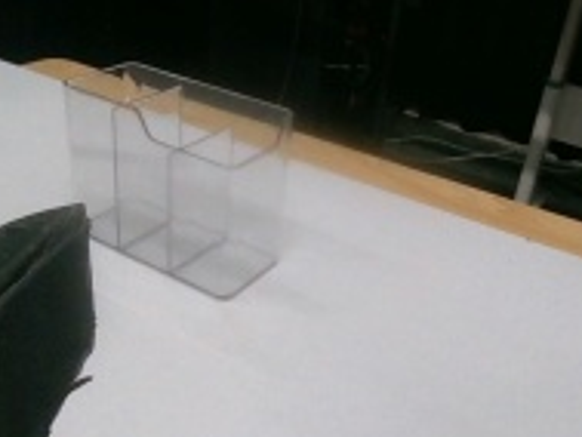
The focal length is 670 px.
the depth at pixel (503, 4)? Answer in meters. The depth is 1.929 meters.
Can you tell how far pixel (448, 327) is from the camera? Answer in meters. Depth: 0.386 meters.
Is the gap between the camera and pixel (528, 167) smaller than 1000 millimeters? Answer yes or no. no
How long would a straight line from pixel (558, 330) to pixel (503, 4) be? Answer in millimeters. ~1746 millimeters
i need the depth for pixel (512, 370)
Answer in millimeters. The camera is 358 millimeters from pixel (512, 370).
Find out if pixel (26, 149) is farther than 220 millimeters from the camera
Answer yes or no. yes
